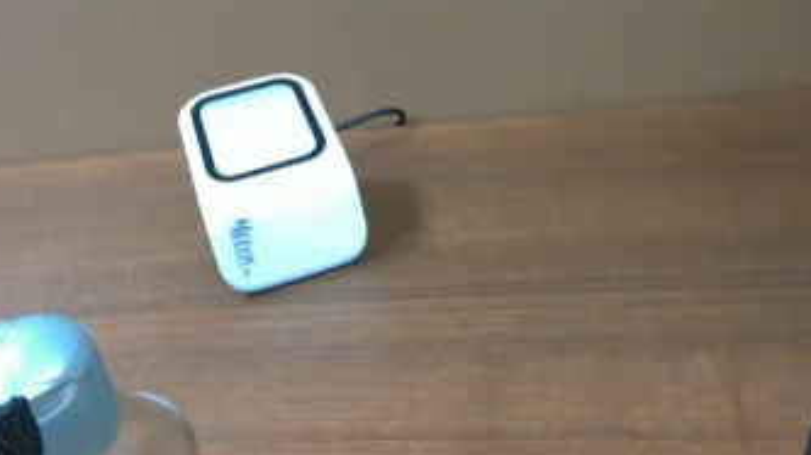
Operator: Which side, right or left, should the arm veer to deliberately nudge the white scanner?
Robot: Left
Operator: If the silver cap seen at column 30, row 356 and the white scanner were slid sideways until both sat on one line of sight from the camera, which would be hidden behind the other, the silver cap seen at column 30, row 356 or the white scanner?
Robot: The white scanner
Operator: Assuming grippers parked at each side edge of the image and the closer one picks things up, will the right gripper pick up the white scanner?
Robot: No
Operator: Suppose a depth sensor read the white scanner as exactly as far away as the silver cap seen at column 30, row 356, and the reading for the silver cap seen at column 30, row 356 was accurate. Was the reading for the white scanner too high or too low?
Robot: Too low
